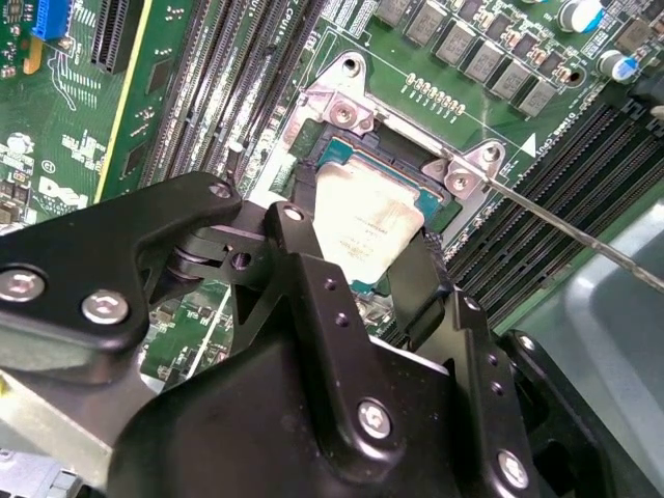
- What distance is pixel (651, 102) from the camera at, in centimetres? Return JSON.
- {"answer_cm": 11.5}
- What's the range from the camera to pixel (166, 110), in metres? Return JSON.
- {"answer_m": 0.136}
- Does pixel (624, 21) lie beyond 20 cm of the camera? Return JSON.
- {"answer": false}
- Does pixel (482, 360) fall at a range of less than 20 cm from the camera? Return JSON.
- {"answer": true}
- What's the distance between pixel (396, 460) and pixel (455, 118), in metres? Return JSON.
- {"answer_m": 0.110}
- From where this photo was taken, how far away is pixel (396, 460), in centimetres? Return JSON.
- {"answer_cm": 6.0}
